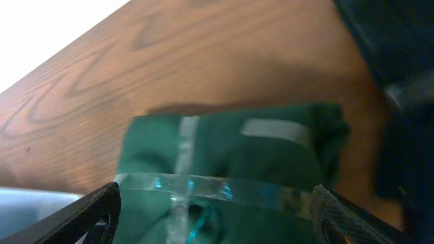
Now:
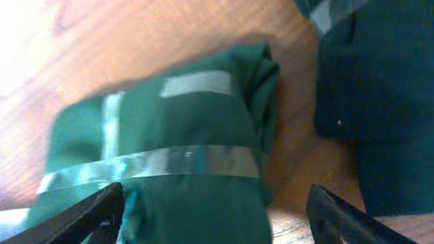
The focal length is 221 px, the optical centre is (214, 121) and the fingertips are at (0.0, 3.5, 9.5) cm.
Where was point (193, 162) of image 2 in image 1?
[267, 197]
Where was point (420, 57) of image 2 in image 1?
out of view
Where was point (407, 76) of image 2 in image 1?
out of view
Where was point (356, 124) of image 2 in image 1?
[419, 199]
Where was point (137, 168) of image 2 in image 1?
[211, 190]
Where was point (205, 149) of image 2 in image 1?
[279, 188]
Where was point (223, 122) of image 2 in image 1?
[297, 168]
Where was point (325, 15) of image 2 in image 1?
[401, 94]
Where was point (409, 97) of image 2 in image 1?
out of view
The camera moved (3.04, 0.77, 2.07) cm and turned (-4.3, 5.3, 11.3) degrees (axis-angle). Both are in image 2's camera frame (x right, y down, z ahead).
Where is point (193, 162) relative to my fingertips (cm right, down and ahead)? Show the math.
In image 1: (267, 197)
Lens distortion: small
Corrected for the turn = (267, 197) rotated by (4.3, -5.3, -11.3) degrees = (257, 168)
Disparity in x = 257 - 193 = 64 px
Pixels from centre = 257 - 214 = 43 px
Depth = (focal length * move right - pixels from centre * move ahead) / disparity = (221 * 3.04 - 43 * 2.07) / 64 = (671.84 - 89.01) / 64 = 582.83 / 64 = 9.1 cm
Right of the camera = (x - centre x) * depth / focal length = (193 - 214) * 9.1 / 221 = -0.9 cm
Down from the camera = (y - centre y) * depth / focal length = (162 - 121) * 9.1 / 221 = 1.7 cm
Offset = (right, down, depth) - fingertips = (-0.9, 1.7, 9.1) - (0.0, 3.5, 9.5) = (-0.9, -1.8, -0.4) cm
Between the fingers? maybe
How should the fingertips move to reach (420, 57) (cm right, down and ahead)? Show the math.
In image 1: out of view, so can't triangulate
Depth by eye ~ 7.5 cm
Right of the camera = (x - centre x) * depth / focal length = (420 - 214) * 7.5 / 221 = 7.0 cm
Down from the camera = (y - centre y) * depth / focal length = (57 - 121) * 7.5 / 221 = -2.2 cm
Offset = (right, down, depth) - fingertips = (7.0, -2.2, 7.5) - (0.0, 3.5, 9.5) = (7.0, -5.7, -2.0) cm
Between the fingers? no
